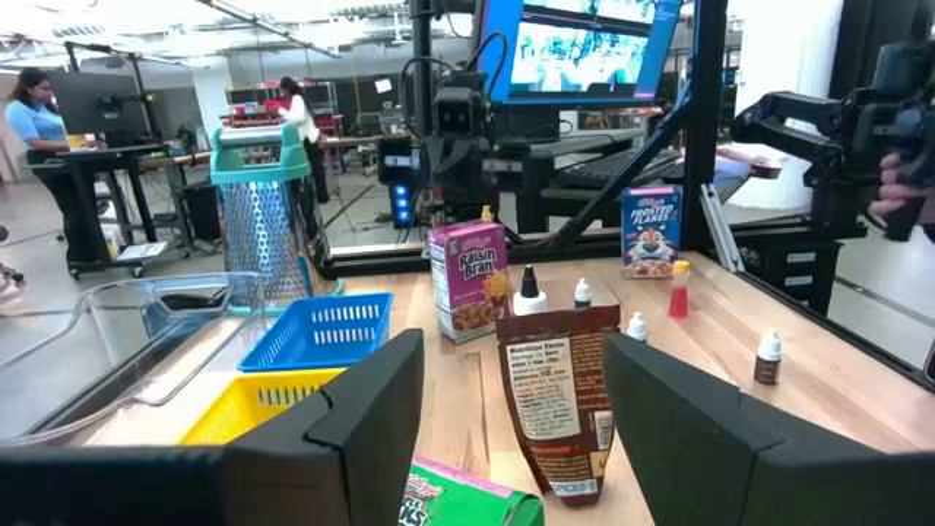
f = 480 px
<question>Relative to the gripper's fingertips, which is closer, the yellow basket at 260,393 or the purple Raisin Bran carton at 465,246?
1. the purple Raisin Bran carton
2. the yellow basket</question>
<answer>2</answer>
<question>is the brown packet left or right of the yellow basket at 260,393 in this picture?
1. left
2. right</question>
<answer>2</answer>
<question>If the purple Raisin Bran carton at 465,246 stays put, does the brown packet need a nudge closer to the camera or farther from the camera to meet it?
1. farther
2. closer</question>
<answer>1</answer>
<question>Picture-wise, does getting the purple Raisin Bran carton at 465,246 to the brown packet require moving it down or up?
1. up
2. down</question>
<answer>2</answer>
